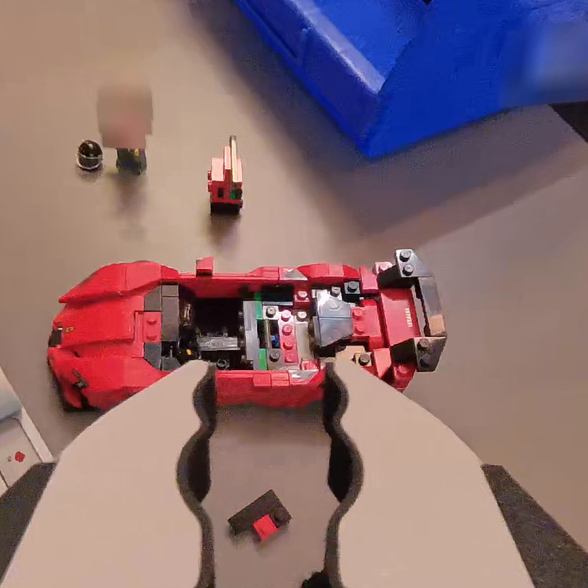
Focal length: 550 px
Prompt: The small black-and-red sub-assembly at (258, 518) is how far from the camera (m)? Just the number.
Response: 0.227

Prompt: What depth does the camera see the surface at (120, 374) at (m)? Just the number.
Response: 0.232

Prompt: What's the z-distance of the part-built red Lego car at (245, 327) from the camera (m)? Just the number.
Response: 0.263

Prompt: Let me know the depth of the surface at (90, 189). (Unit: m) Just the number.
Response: 0.322

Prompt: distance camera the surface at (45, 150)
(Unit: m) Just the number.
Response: 0.332

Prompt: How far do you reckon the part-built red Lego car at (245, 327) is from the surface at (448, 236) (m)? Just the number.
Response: 0.148

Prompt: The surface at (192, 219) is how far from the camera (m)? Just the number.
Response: 0.322

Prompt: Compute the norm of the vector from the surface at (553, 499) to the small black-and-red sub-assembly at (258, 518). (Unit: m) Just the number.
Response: 0.147

